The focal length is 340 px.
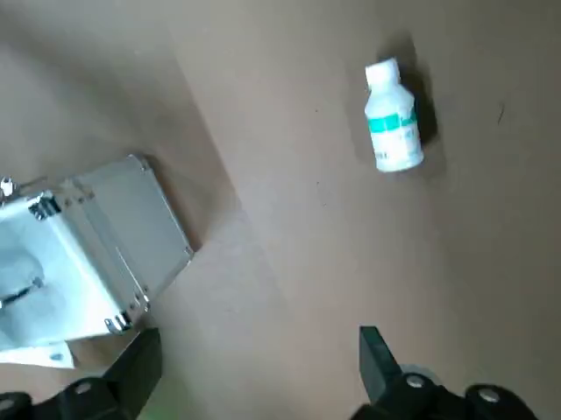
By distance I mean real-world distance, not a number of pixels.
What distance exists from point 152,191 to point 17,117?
0.735 ft

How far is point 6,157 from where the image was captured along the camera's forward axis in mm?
488

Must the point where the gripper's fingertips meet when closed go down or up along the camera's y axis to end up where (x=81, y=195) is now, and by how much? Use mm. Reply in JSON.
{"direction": "up", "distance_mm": 70}

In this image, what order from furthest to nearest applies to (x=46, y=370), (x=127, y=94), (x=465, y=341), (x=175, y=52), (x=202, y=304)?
(x=46, y=370) > (x=202, y=304) > (x=465, y=341) > (x=127, y=94) > (x=175, y=52)

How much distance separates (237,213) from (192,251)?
88 mm

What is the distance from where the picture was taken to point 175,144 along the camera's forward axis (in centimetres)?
41.7

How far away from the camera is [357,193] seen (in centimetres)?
39.1

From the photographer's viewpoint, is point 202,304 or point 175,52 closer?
point 175,52

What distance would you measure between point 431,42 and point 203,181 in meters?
0.291

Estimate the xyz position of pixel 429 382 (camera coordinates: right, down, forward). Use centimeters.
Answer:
(4.2, 4.9, 9.5)

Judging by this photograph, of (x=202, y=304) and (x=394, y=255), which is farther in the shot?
(x=202, y=304)

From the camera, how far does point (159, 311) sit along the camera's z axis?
54.4cm

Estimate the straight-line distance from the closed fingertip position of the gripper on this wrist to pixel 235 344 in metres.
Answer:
0.414

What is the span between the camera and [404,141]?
0.315 meters

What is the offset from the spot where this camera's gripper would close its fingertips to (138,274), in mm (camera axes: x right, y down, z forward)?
(-146, 13, 210)

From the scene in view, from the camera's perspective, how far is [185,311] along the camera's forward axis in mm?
530

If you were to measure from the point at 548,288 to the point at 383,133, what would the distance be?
0.891 feet

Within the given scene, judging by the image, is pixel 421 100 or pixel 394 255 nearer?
pixel 421 100

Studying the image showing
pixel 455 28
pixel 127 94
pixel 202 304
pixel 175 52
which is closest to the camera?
pixel 455 28

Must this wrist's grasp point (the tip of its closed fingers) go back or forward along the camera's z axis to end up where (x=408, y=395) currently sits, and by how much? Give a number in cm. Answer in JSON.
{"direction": "back", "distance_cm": 6.6}

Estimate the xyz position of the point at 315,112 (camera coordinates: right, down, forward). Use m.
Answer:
(0.036, -0.107, 0.365)

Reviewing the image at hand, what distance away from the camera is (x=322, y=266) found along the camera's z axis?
1.445 ft

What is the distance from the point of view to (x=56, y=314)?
352 millimetres

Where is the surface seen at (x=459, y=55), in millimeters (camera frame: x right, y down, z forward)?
(166, -146, 314)

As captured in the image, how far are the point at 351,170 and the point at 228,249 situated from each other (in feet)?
0.651

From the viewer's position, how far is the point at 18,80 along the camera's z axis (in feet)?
1.417

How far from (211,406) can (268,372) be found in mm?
160
